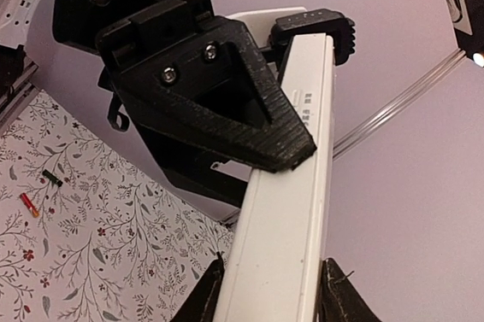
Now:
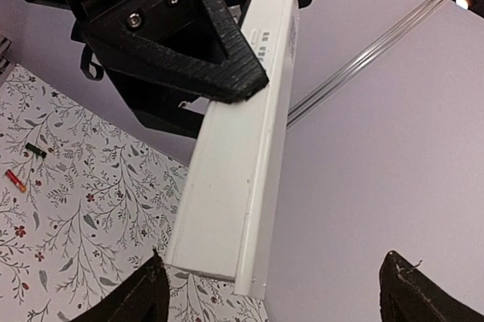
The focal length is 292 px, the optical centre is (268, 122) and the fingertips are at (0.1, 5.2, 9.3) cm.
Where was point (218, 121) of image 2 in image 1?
[263, 192]
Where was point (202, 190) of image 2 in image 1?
[248, 271]
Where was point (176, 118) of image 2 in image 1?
[209, 180]
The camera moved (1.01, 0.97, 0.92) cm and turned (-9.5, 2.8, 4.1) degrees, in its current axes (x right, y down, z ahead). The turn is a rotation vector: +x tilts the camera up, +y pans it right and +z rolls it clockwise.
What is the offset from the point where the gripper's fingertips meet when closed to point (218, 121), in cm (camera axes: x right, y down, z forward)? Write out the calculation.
In image 1: (263, 192)
Lens distortion: small
With the camera's turn undone = (263, 192) rotated by (9.5, -2.8, -4.1) degrees = (252, 143)
Shift in x = 252 - 218 = 34 px
Pixels from centre = 252 - 268 = -16 px
Depth = (focal length * move right - pixels from centre * move ahead) / shift = (292 * 1.01 - (-16) * 0.92) / 34 = (294.92 - (-14.72)) / 34 = 309.64 / 34 = 9.1 cm
Right of the camera = (x - centre x) * depth / focal length = (218 - 268) * 9.1 / 292 = -1.6 cm
Down from the camera = (y - centre y) * depth / focal length = (121 - 122) * 9.1 / 292 = 0.0 cm
Offset = (right, down, depth) - fingertips = (-1.6, 0.0, 9.1) - (0.1, 5.2, 9.3) = (-1.7, -5.2, -0.2) cm
Would the fingertips close on that exact spot? no
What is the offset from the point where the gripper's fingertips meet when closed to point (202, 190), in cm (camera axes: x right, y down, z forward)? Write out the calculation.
In image 1: (248, 271)
Lens distortion: noticeable, but triangulation still works here
With the camera's turn undone = (248, 271) rotated by (9.5, -2.8, -4.1) degrees = (244, 216)
Shift in x = 244 - 202 = 42 px
Pixels from centre = 244 - 268 = -24 px
Depth = (focal length * move right - pixels from centre * move ahead) / shift = (292 * 1.01 - (-24) * 0.92) / 42 = (294.92 - (-22.08)) / 42 = 317 / 42 = 7.5 cm
Right of the camera = (x - centre x) * depth / focal length = (202 - 268) * 7.5 / 292 = -1.7 cm
Down from the camera = (y - centre y) * depth / focal length = (190 - 122) * 7.5 / 292 = 1.7 cm
Offset = (right, down, depth) - fingertips = (-1.7, 1.7, 7.5) - (0.1, 5.2, 9.3) = (-1.8, -3.5, -1.8) cm
Would the fingertips close on that exact spot? no
